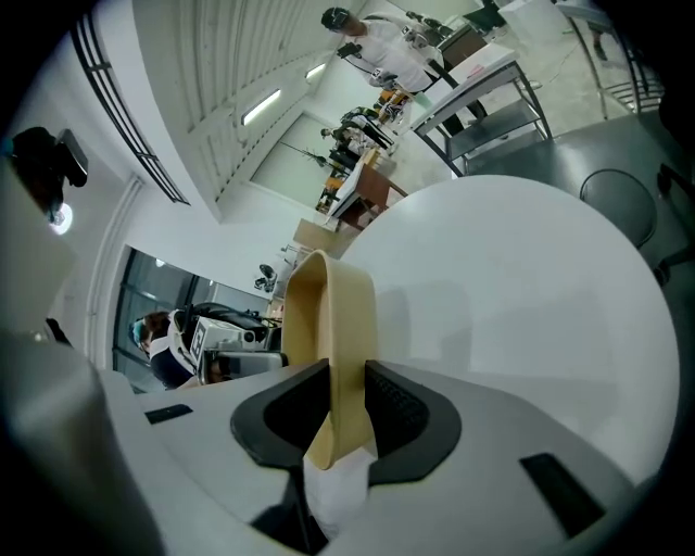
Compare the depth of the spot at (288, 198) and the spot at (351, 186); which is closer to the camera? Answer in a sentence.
The spot at (351, 186) sits closer.
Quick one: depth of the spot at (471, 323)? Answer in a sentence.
That's 0.10 meters.
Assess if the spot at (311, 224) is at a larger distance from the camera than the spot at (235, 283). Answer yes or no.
Yes.
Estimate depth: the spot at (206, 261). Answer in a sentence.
That's 2.75 meters.
